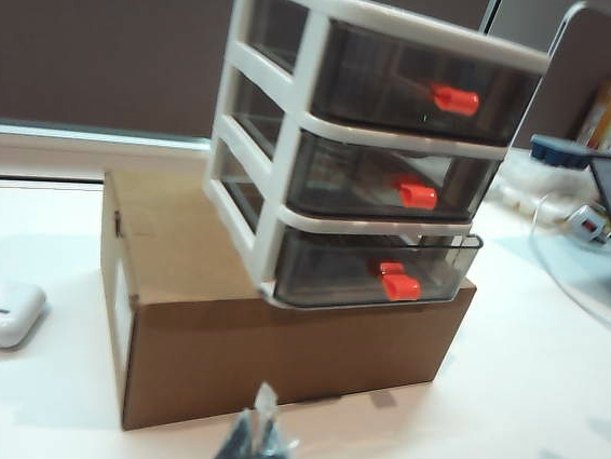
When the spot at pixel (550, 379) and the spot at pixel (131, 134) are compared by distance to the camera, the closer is the spot at pixel (550, 379).
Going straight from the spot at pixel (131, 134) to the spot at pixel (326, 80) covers 48.7 cm.
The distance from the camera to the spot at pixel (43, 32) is 56.1 cm.
